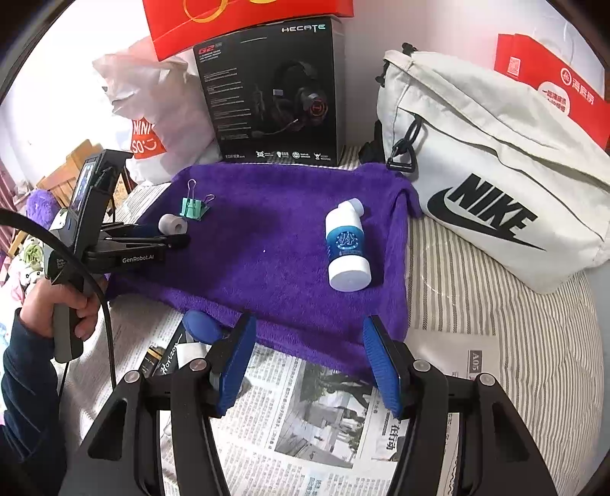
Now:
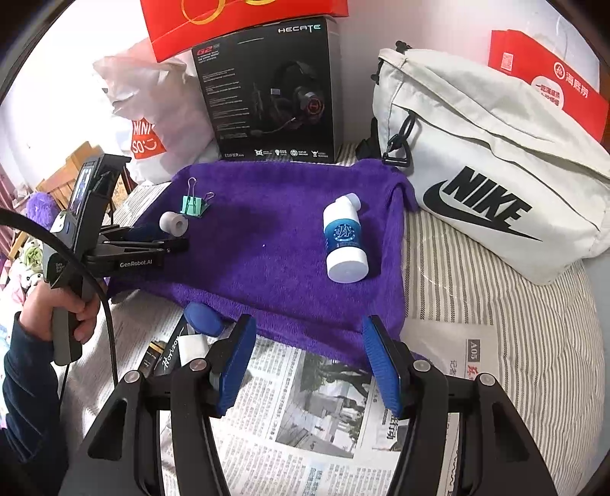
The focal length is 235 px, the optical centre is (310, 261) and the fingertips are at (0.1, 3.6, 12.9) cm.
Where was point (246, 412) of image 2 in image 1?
[245, 421]
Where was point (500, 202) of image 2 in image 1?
[505, 210]
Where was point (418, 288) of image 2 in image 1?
[420, 297]
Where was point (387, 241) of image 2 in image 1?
[390, 249]
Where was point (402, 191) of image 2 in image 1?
[406, 197]
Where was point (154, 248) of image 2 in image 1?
[155, 243]
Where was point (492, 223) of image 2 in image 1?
[496, 232]
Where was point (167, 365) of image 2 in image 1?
[165, 371]
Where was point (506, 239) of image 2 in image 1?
[511, 248]
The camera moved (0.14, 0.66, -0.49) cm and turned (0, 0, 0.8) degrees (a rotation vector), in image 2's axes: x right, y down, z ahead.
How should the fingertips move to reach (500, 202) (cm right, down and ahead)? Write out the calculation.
Match in image 1: (505, 210)
Lens distortion: too large to triangulate
Depth by eye ≈ 16.8 cm
Right of the camera ≈ 18.4 cm
Down from the camera ≈ -5.7 cm
Offset = (right, down, depth) - fingertips = (18.4, -5.7, 16.8) - (0.1, 3.6, 12.9) = (18.3, -9.3, 3.9) cm
Would closing now pinch that exact spot? no
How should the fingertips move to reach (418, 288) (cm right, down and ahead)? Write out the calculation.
Match in image 1: (420, 297)
Lens distortion: small
With the camera's turn undone = (420, 297) rotated by (0, 0, -0.8) degrees = (420, 295)
Shift in y = 295 - 288 = 7 px, too small to triangulate
Depth by eye ≈ 20.8 cm
Right of the camera ≈ 10.3 cm
Down from the camera ≈ 2.6 cm
Offset = (right, down, depth) - fingertips = (10.3, 2.6, 20.8) - (0.1, 3.6, 12.9) = (10.2, -1.0, 7.9) cm
Would closing now pinch that exact spot? no
